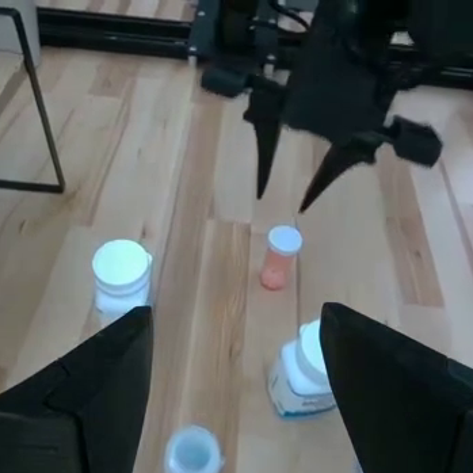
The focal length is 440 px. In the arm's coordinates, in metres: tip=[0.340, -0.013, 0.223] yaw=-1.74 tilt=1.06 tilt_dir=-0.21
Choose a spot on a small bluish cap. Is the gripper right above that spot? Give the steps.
Small bluish cap: pixel (191, 451)
Spot straight below the gripper: below the picture
Offset right in the picture ≈ -0.001 m
Offset up in the picture ≈ 0.018 m
Picture right, in the arm's axes = (cos(yaw), sin(yaw)) = (cos(-1.74), sin(-1.74)) = (-0.168, -0.986)
Picture up, in the arm's axes = (-sin(yaw), cos(yaw)) = (0.986, -0.168)
Move = offset right · picture right + offset up · picture up = -0.001 · (-0.168, -0.986) + 0.018 · (0.986, -0.168) = (0.018, -0.002) m
Goal = tip + move = (0.340, -0.013) + (0.018, -0.002) = (0.358, -0.015) m
Distance to move = √(0.018² + (-0.002)²) = 0.018 m
Lined up (within 0.02 m)? 0.018 < 0.02, so yes
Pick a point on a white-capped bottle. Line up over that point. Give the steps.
White-capped bottle: pixel (119, 266)
Spot straight below the gripper: below the picture
Offset right in the picture ≈ -0.052 m
Offset up in the picture ≈ 0.128 m
Picture right, in the arm's axes = (cos(yaw), sin(yaw)) = (cos(-1.74), sin(-1.74)) = (-0.168, -0.986)
Picture up, in the arm's axes = (-sin(yaw), cos(yaw)) = (0.986, -0.168)
Move = offset right · picture right + offset up · picture up = -0.052 · (-0.168, -0.986) + 0.128 · (0.986, -0.168) = (0.135, 0.030) m
Goal = tip + move = (0.340, -0.013) + (0.135, 0.030) = (0.475, 0.017) m
Distance to move = √(0.135² + 0.030²) = 0.138 m
Lined up to begin with (within 0.02 m)? 0.138 ≥ 0.02, so no
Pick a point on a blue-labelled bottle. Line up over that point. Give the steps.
Blue-labelled bottle: pixel (308, 369)
Spot straight below the gripper: below the picture
Offset right in the picture ≈ 0.069 m
Offset up in the picture ≈ 0.061 m
Picture right, in the arm's axes = (cos(yaw), sin(yaw)) = (cos(-1.74), sin(-1.74)) = (-0.168, -0.986)
Picture up, in the arm's axes = (-sin(yaw), cos(yaw)) = (0.986, -0.168)
Move = offset right · picture right + offset up · picture up = 0.069 · (-0.168, -0.986) + 0.061 · (0.986, -0.168) = (0.049, -0.078) m
Goal = tip + move = (0.340, -0.013) + (0.049, -0.078) = (0.389, -0.091) m
Distance to move = √(0.049² + (-0.078)²) = 0.092 m
Lined up to begin with (within 0.02 m)? 0.092 ≥ 0.02, so no
